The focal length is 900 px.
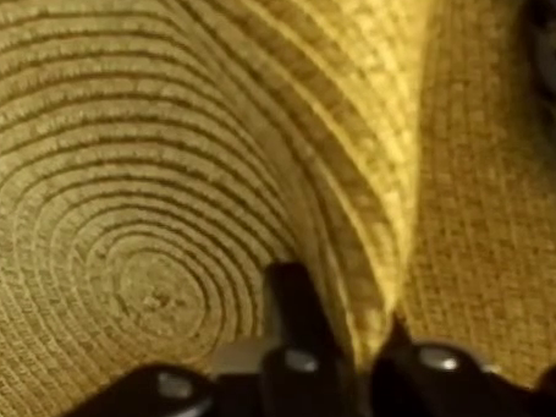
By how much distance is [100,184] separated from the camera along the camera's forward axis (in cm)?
16.5

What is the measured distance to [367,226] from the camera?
5.27 inches

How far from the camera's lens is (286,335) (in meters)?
0.138

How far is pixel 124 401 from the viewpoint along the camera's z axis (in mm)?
115

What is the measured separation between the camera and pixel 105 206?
0.167m

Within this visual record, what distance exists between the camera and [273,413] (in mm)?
112

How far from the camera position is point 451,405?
12.0cm
